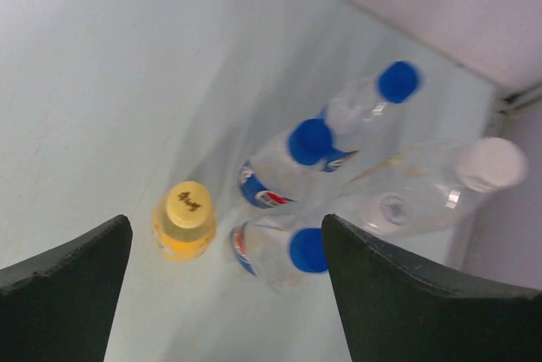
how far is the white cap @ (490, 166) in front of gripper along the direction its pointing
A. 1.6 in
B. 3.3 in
B. 3.3 in
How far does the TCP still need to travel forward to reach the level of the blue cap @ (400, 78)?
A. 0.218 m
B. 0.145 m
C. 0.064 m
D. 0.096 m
B. 0.145 m
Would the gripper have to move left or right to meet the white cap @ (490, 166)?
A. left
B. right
B. right
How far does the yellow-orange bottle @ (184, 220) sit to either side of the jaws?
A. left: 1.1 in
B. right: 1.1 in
A. left: 1.1 in
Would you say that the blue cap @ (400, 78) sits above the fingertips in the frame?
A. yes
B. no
A. yes
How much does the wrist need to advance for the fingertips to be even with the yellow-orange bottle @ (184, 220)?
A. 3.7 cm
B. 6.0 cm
A. 3.7 cm
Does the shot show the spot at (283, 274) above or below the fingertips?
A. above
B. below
B. below
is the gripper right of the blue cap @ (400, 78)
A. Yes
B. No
B. No
